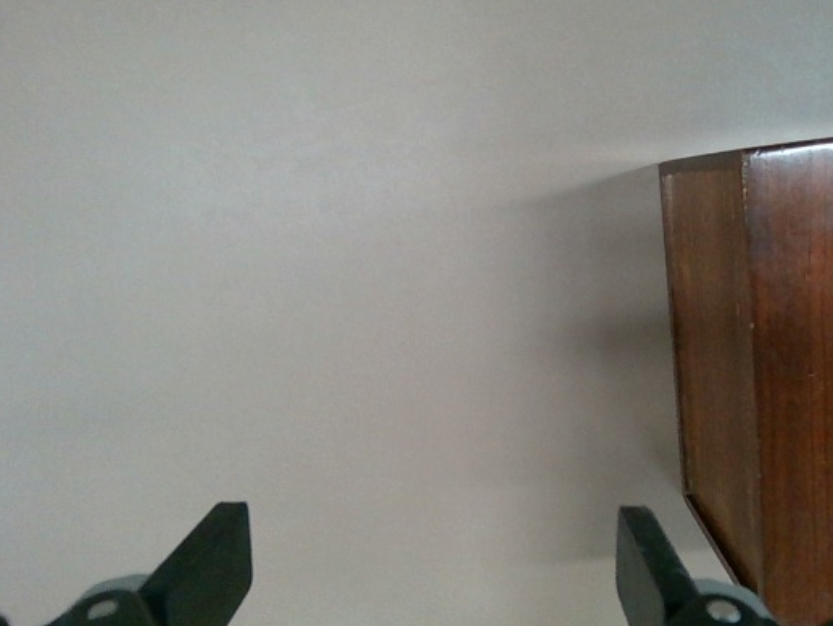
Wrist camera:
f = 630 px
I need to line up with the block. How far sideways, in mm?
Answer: 238 mm right
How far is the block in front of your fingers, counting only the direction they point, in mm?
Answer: 242 mm
